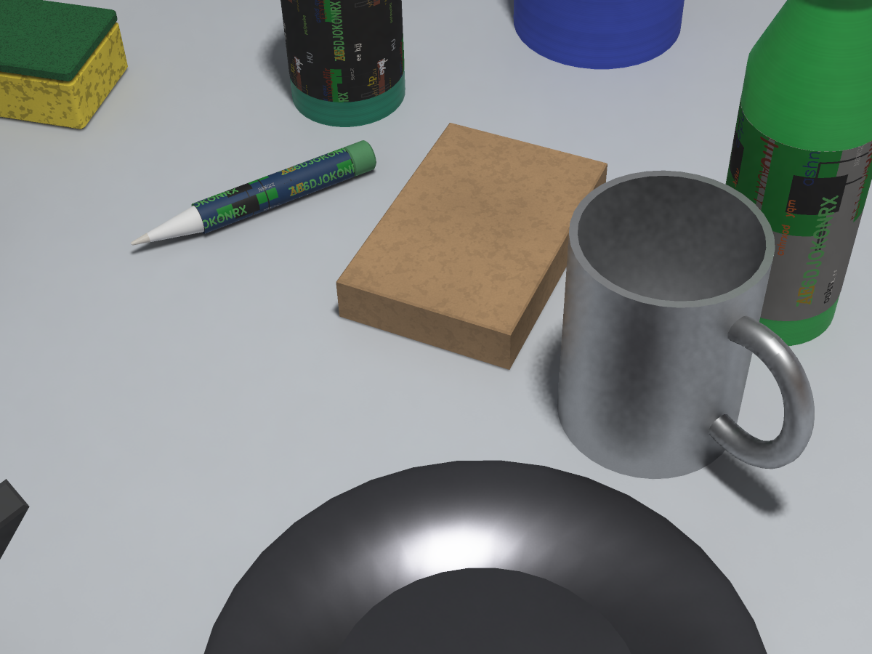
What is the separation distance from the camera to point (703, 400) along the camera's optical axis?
47.7cm

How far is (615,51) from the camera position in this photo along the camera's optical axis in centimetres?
68.2

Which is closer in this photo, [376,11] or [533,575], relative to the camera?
[533,575]

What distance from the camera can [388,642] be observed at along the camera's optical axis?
0.455m

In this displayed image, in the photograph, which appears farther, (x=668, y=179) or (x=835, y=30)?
(x=668, y=179)

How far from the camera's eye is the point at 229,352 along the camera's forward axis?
55.6cm

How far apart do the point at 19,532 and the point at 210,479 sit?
0.072 metres

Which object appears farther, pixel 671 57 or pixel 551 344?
pixel 671 57

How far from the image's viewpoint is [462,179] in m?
0.597

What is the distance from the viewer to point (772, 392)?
1.756ft

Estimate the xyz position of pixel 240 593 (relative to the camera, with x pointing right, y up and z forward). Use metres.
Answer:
(-0.067, -0.091, 0.458)

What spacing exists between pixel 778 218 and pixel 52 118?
358mm

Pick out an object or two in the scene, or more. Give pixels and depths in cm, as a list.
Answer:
- marker (267, 192): 60.8 cm

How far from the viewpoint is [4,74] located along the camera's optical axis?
64.9 cm

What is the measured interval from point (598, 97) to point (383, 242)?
0.167m

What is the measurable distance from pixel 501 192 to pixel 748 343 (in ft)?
0.565

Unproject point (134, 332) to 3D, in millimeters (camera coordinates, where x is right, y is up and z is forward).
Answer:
(-127, -2, 565)

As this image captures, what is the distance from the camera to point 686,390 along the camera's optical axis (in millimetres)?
471
